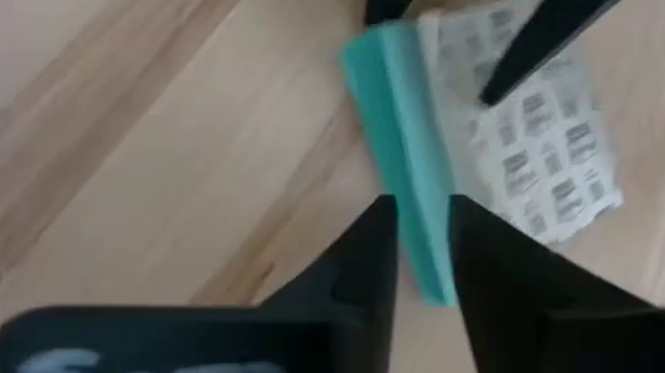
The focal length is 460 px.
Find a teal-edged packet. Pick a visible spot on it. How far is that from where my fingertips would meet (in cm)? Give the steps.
Where the fingertips would meet: at (422, 212), depth ≈ 10.9 cm
Teal-edged packet: at (382, 61), depth ≈ 12.3 cm
Forward = object depth − fingertip depth = 12.3 − 10.9 = 1.4 cm
Right of the fingertips ≈ -0.9 cm
Down from the fingertips ≈ -3.8 cm
Distance = √(forward² + right² + down²) = √(1.4² + (-0.9)² + (-3.8)²) = 4.1 cm
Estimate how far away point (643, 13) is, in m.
0.180
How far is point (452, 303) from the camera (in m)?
0.129
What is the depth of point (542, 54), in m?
0.116
